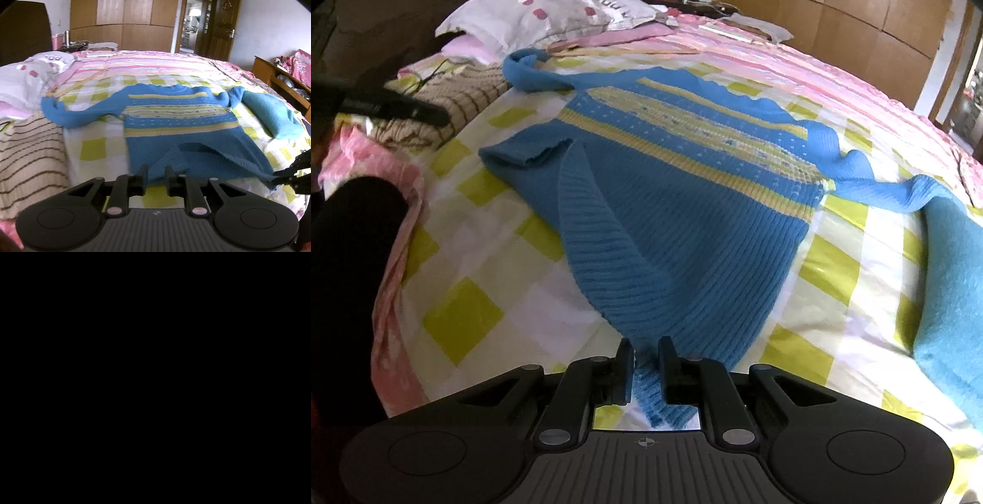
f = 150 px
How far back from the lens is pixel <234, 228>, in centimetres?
roughly 4.3 cm

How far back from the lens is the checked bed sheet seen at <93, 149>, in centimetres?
roughly 28.0 cm

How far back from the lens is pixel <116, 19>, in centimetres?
roughly 162.1 cm

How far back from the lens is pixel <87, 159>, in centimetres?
roughly 26.0 cm

